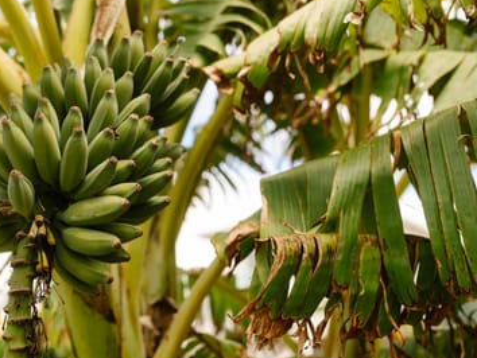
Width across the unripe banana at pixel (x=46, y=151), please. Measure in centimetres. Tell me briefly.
The physical width of the unripe banana at pixel (x=46, y=151) comes out to 3 cm.
